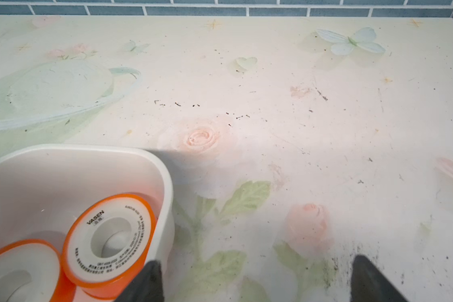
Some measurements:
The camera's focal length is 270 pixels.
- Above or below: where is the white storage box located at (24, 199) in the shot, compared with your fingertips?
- above
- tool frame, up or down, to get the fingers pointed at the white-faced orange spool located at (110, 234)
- down
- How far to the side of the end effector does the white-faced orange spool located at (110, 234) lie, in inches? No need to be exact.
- 5in to the left
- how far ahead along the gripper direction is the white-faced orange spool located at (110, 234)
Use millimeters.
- 101mm
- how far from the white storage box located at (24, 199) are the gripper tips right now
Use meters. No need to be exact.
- 0.26m
